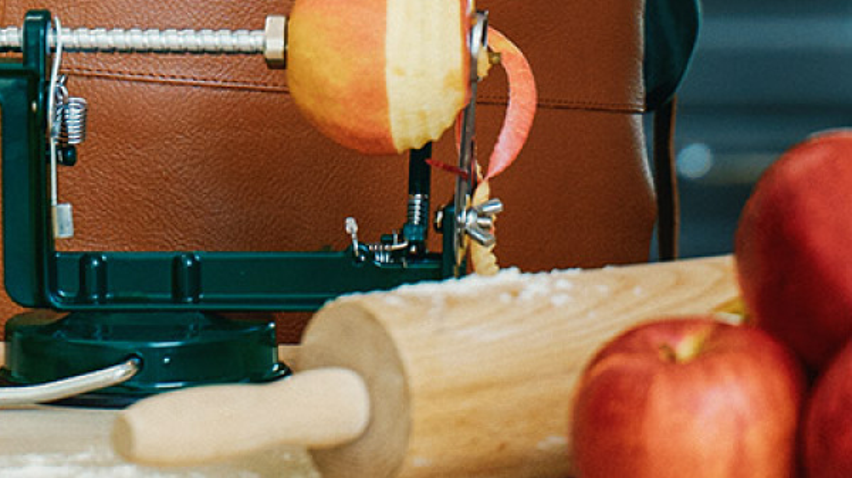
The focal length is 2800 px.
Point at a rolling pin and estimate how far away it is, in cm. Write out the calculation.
Location: (432, 379)
Opposite edges: (121, 456), (734, 298)
Span in pixels = √((734 − 121)² + (456 − 298)²) = 633 px
True span ≈ 20.4 cm
Depth = focal length × true span / span in pixels = 2800 × 20.4 / 633 = 90.2 cm
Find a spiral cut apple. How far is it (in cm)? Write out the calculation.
Location: (396, 57)
Opposite edges: (294, 6), (530, 125)
Span in pixels = √((530 − 294)² + (125 − 6)²) = 264 px
True span ≈ 9.6 cm
Depth = focal length × true span / span in pixels = 2800 × 9.6 / 264 = 101.8 cm
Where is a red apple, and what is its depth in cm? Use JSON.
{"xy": [690, 441], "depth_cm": 82.1}
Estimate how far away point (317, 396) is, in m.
0.890
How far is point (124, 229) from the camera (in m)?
1.228
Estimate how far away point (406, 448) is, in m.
0.887
